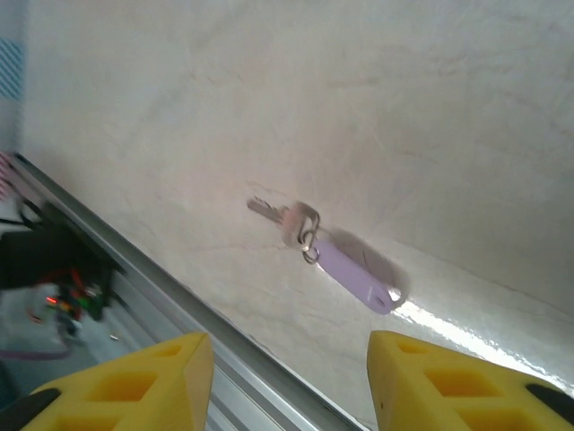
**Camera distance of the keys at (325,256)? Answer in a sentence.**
I'd say 7.0 in.

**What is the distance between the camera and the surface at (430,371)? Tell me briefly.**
Approximately 2.7 in.

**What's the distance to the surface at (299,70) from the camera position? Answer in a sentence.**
It's about 7.5 in away.

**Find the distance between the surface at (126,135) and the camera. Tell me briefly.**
Close to 12.5 in.

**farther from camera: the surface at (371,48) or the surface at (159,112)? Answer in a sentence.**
The surface at (159,112) is further away.

